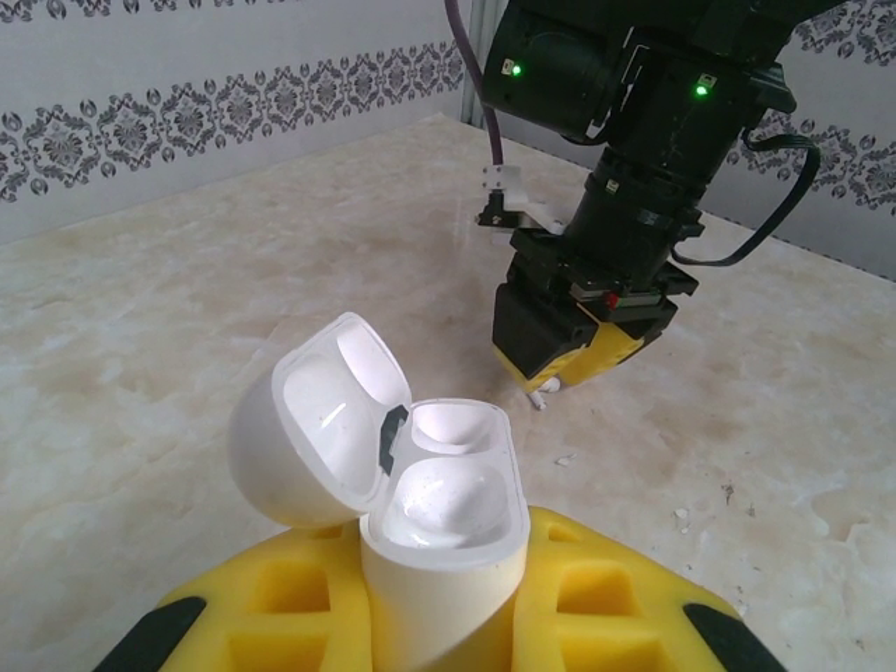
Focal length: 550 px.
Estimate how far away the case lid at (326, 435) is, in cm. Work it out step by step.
True span ≈ 2.1 cm
Edges: (276, 366), (375, 504)
Span in pixels = √((375 - 276)² + (504 - 366)²) = 170 px
Distance = focal length · true span / span in pixels = 550 · 2.1 / 170 = 6.8 cm
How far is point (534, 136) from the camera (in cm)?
82.9
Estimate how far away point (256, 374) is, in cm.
38.3
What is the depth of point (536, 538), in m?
0.07
